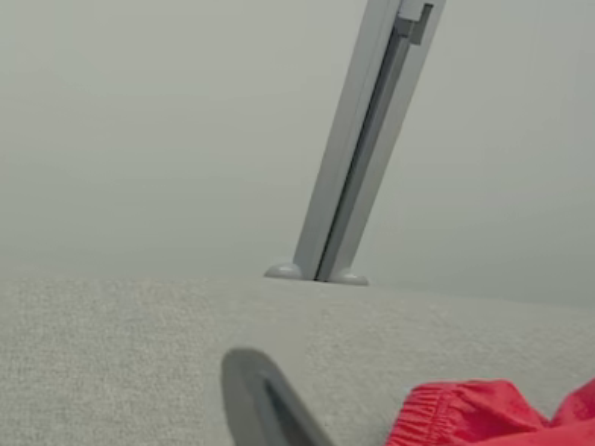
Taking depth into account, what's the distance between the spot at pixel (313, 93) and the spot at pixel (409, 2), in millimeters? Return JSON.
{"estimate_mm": 110}
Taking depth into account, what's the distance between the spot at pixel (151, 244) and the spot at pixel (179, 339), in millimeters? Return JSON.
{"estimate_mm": 399}
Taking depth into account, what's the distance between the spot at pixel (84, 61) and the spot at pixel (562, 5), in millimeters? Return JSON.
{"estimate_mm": 427}
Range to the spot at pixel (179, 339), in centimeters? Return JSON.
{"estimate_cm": 37}
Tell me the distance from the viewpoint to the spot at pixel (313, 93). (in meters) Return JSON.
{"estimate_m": 0.73}
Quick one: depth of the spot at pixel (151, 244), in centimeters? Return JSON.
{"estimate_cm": 75}
